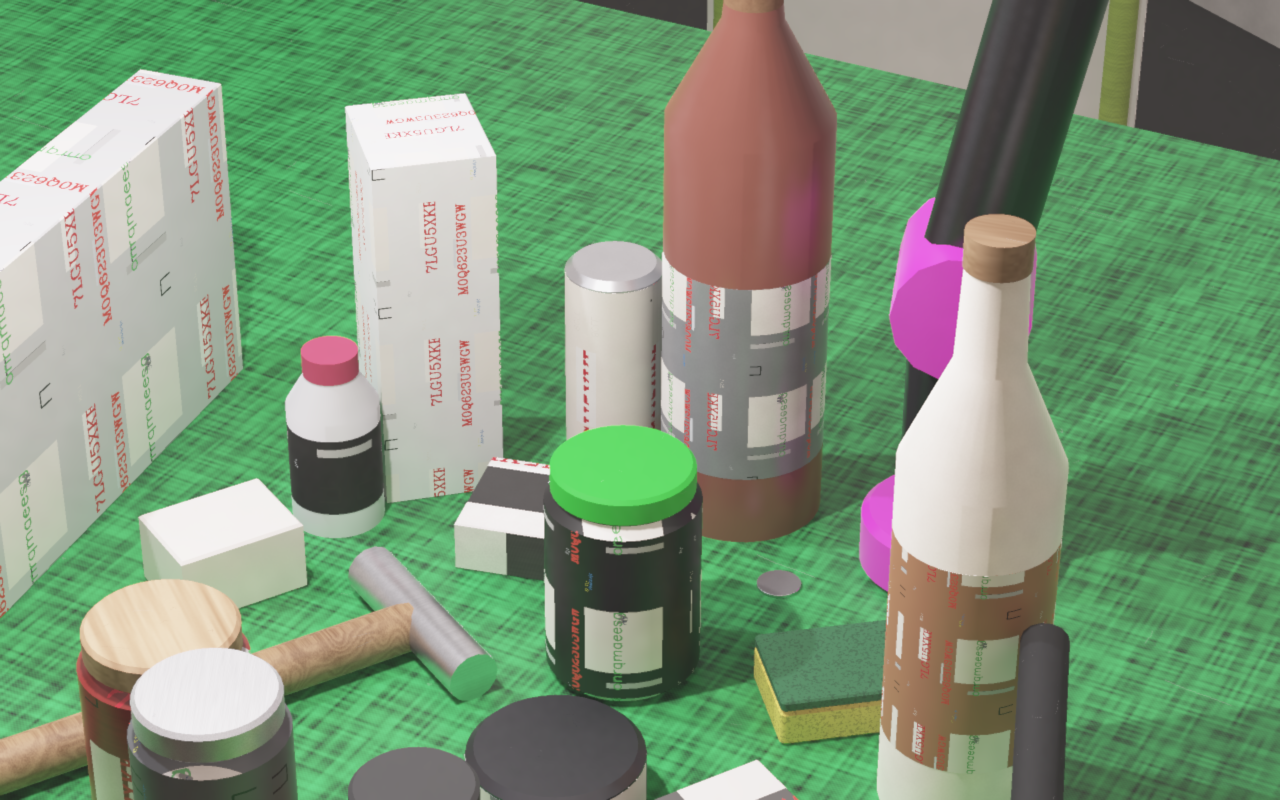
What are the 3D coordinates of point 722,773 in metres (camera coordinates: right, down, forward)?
(0.038, 0.174, 1.358)

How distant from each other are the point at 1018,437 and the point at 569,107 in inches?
32.42

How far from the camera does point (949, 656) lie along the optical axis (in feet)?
4.282

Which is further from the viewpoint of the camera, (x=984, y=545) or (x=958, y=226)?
(x=958, y=226)

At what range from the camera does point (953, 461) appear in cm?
126.2

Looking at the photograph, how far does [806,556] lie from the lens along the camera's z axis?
1557 mm

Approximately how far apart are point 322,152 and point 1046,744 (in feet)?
2.880

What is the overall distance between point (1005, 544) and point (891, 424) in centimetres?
40.2

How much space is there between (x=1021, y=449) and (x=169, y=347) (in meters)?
0.563

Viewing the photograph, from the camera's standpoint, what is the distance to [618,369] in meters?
1.561

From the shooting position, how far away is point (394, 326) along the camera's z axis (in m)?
1.542

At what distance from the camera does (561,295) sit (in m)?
1.797

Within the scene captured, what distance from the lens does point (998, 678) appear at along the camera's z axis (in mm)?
1310

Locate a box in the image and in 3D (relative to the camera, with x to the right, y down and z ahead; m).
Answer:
[427,289], at (-0.112, -0.058, 1.535)

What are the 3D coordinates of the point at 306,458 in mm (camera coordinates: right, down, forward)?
(-177, 31, 1547)

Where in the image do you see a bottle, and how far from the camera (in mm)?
[971,540], 1271 mm

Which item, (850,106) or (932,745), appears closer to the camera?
(932,745)

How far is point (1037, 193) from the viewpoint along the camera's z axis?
4.629 feet

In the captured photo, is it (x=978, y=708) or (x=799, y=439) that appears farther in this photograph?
(x=799, y=439)
